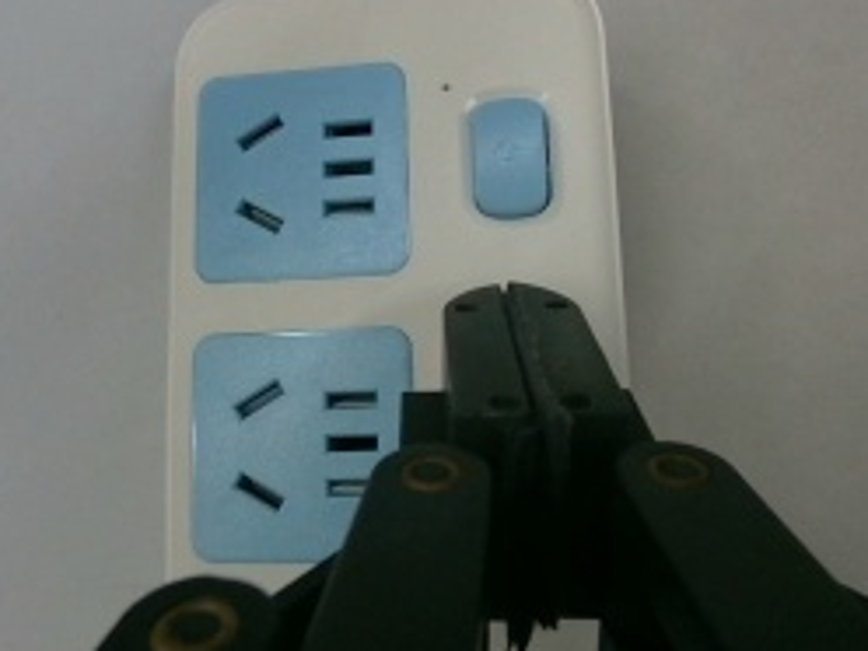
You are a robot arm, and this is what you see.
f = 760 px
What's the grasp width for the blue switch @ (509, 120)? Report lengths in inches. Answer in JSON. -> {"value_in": 0.4}
